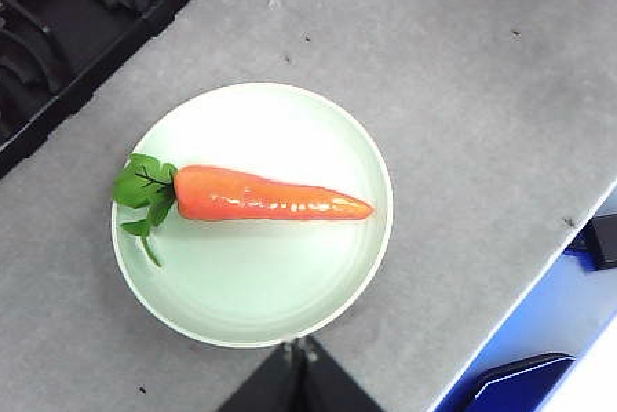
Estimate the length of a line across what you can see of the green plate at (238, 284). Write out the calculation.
Real size: about 19.8 cm
Edges: (209, 342), (298, 88)
Apparent size = sqrt((298 - 209)^2 + (342 - 88)^2) = 269 px
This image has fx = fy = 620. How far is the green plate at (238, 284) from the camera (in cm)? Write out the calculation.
Distance from the camera = focal length * real size / apparent size = 620 * 19.8 / 269 = 45.6 cm
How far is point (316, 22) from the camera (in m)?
0.515
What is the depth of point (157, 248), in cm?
46.1
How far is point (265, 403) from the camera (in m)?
0.099
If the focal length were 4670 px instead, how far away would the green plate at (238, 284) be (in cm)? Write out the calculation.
Distance from the camera = focal length * real size / apparent size = 4670 * 19.8 / 269 = 343.7 cm
